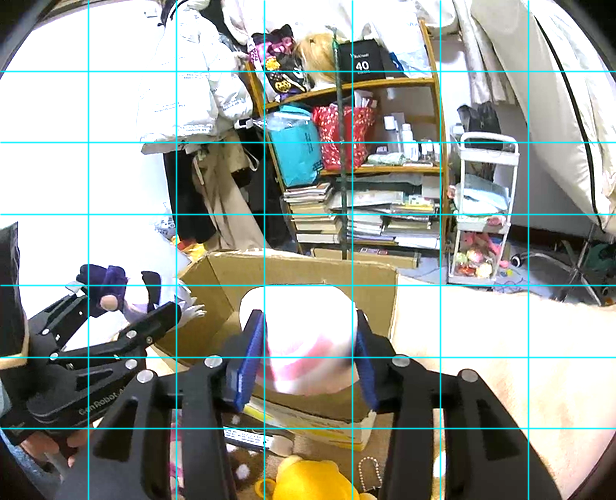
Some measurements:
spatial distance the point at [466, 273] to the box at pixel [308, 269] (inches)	31.7
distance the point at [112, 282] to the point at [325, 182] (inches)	35.4
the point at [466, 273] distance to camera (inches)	30.2
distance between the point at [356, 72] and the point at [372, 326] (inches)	31.7
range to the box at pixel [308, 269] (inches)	9.9
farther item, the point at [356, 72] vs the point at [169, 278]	point at [356, 72]
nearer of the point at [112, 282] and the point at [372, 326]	point at [112, 282]
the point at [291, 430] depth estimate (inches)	6.9
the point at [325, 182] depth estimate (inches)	37.3
